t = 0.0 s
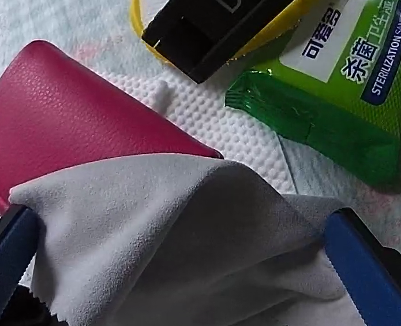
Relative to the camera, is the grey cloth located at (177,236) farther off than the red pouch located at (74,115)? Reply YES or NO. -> NO
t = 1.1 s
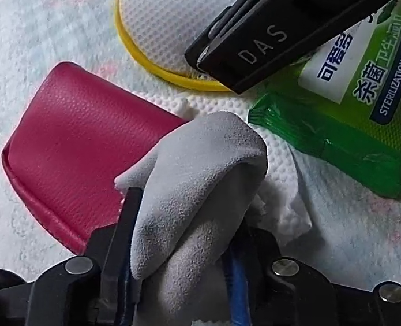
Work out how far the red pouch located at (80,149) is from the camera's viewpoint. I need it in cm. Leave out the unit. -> 13.8
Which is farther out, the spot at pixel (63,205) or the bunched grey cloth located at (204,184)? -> spot at pixel (63,205)
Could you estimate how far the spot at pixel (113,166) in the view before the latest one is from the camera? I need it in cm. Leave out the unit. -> 10.1
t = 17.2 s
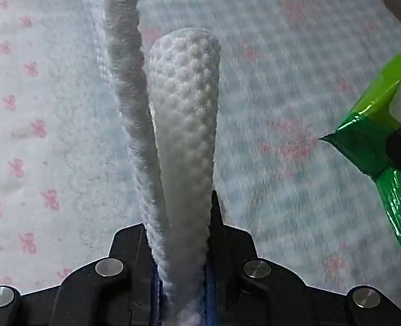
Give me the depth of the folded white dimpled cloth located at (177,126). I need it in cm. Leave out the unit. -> 8.8
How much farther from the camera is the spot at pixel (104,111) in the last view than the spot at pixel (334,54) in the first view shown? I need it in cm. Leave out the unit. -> 15.2
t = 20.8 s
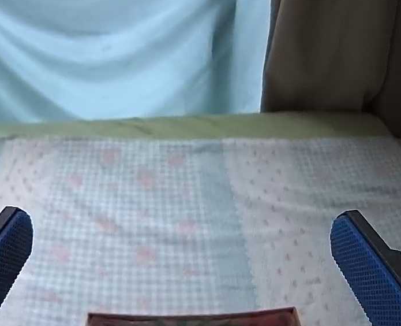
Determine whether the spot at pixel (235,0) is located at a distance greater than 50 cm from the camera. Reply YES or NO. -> YES
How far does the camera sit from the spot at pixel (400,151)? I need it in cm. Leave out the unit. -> 90.6
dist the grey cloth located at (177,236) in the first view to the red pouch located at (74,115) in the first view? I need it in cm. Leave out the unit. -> 5.7
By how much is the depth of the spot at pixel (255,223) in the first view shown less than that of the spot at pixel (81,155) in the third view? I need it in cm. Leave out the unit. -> 16.4
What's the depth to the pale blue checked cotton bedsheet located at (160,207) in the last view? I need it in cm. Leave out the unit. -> 77.2
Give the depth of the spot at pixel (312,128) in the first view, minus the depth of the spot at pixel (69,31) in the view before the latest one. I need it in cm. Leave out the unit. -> -17.3
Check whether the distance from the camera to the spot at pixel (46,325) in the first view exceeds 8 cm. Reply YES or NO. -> YES
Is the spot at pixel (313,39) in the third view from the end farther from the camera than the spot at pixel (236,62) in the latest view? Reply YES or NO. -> NO
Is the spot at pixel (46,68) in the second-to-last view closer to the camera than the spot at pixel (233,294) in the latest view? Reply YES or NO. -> YES
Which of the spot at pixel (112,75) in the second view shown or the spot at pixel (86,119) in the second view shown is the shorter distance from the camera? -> spot at pixel (86,119) in the second view shown
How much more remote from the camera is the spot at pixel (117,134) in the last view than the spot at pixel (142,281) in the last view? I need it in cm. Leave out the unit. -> 30.3
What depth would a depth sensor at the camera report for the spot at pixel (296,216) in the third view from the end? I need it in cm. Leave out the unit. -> 13.9
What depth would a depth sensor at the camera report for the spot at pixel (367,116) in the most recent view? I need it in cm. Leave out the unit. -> 105.1
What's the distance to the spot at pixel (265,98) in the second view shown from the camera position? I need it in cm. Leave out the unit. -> 15.9
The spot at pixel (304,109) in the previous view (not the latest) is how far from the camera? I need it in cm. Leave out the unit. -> 30.5
